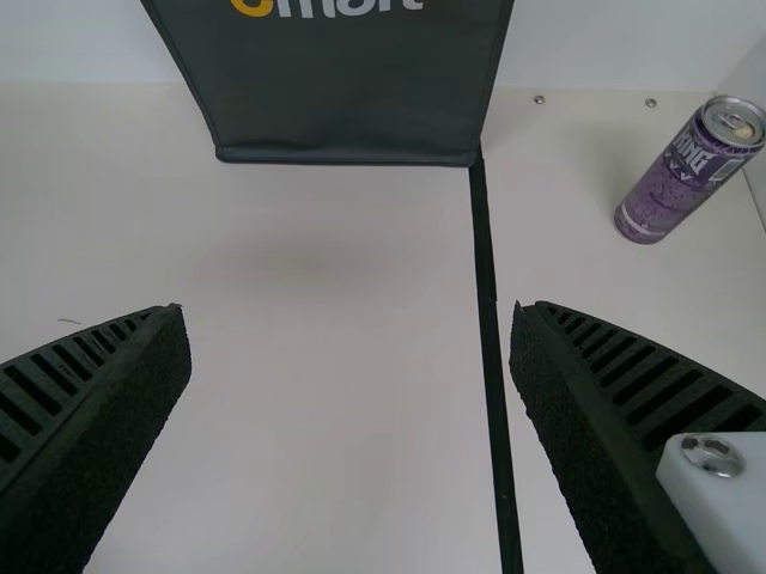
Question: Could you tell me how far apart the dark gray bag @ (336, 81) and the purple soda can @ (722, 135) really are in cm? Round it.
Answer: That's roughly 33 cm.

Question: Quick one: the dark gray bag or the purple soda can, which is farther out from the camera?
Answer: I'd go with the dark gray bag.

